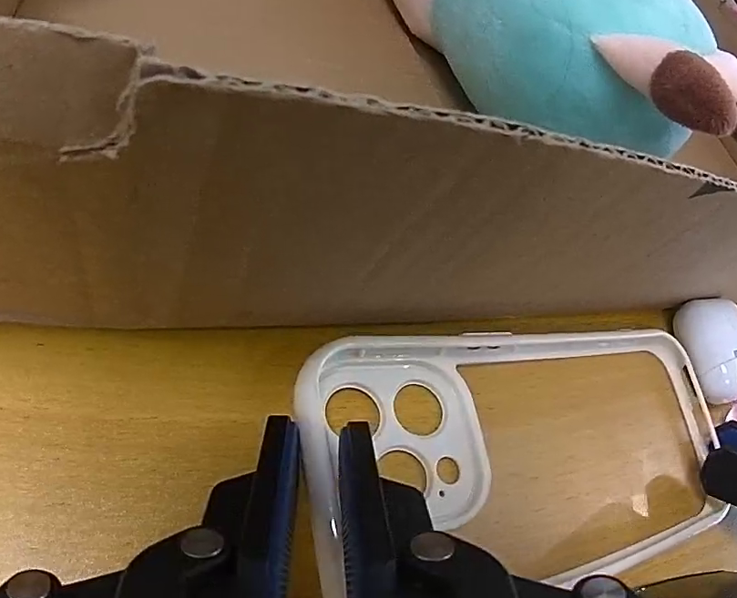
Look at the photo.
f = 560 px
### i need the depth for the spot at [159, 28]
18.2 cm.

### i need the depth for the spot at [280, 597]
7.1 cm.

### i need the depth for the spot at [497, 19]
16.4 cm.

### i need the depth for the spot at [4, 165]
6.2 cm.

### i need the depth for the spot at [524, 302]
15.5 cm.

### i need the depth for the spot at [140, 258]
9.3 cm.

